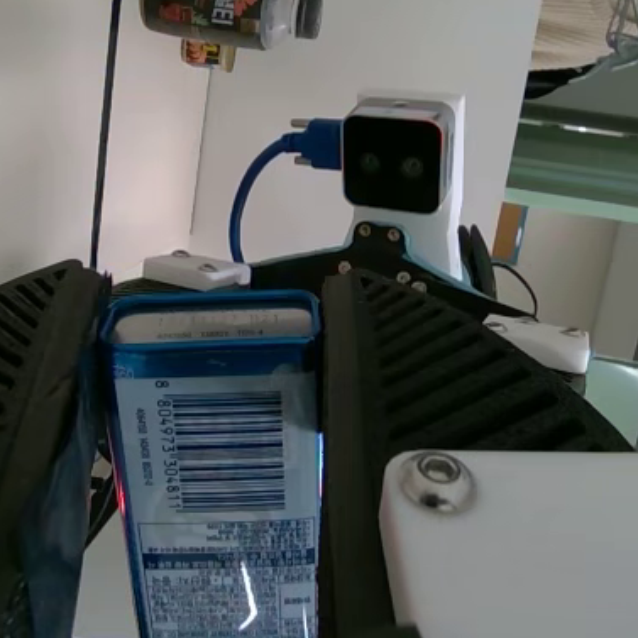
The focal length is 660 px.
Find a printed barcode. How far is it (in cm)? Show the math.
Position in the image: (229, 434)
Edge pixels: (177, 454), (283, 450)
Span in pixels = √((283 − 177)² + (454 − 450)²) = 106 px
True span ≈ 1.8 cm
Depth = focal length × true span ÷ span in pixels = 660 × 1.8 ÷ 106 = 11.2 cm
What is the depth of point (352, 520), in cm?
7.0
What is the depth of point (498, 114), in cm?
78.6
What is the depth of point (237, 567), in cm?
11.9
